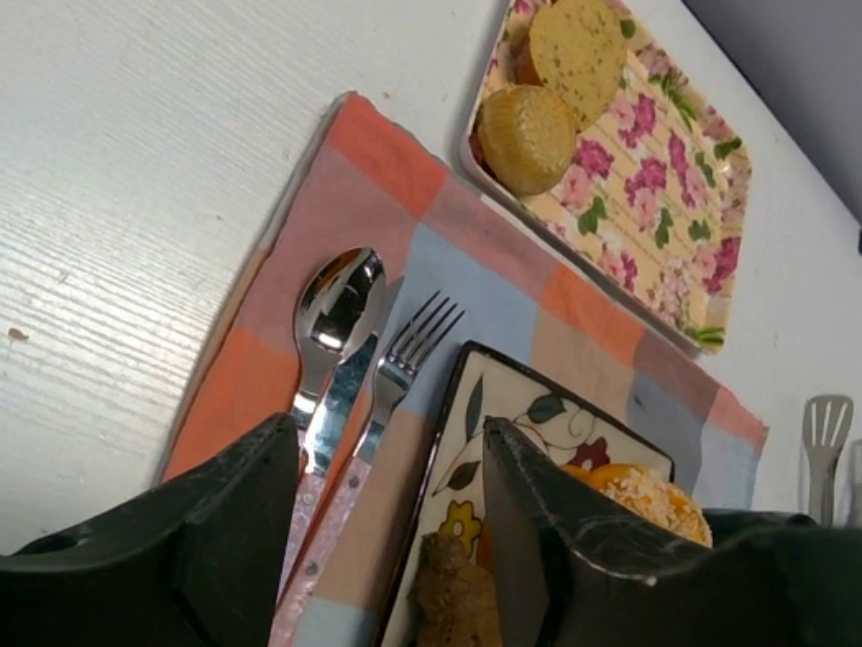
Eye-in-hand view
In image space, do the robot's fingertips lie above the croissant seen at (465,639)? yes
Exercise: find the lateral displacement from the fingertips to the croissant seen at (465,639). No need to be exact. right: 3 centimeters
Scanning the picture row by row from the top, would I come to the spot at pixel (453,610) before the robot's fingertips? no
